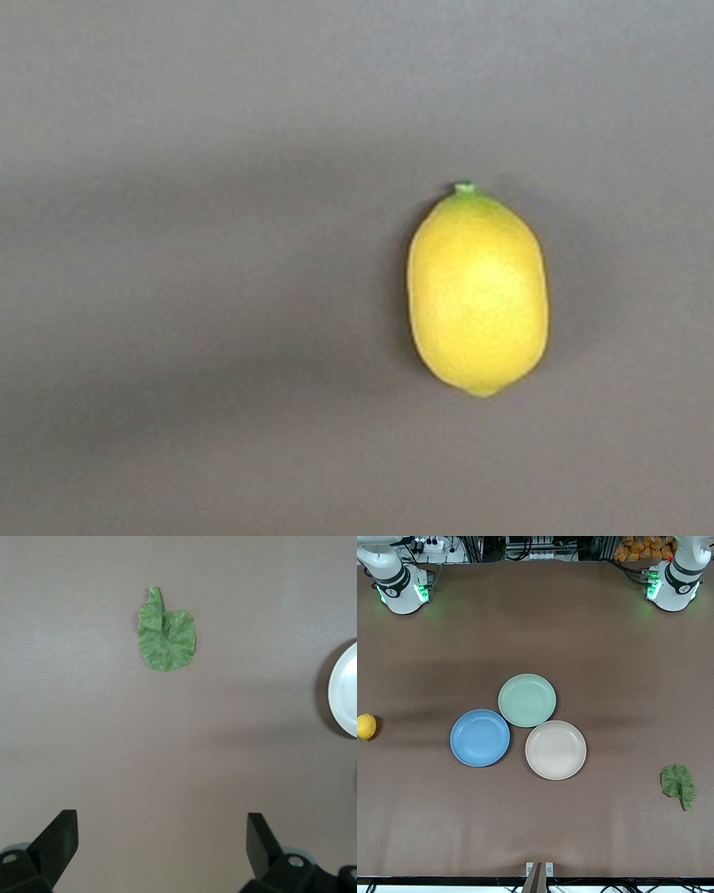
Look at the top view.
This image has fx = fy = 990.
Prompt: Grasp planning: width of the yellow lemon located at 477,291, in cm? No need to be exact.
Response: 6 cm

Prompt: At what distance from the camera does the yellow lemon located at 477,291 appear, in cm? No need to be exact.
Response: 42 cm

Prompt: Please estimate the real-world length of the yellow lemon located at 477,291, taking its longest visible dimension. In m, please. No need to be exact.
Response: 0.09 m

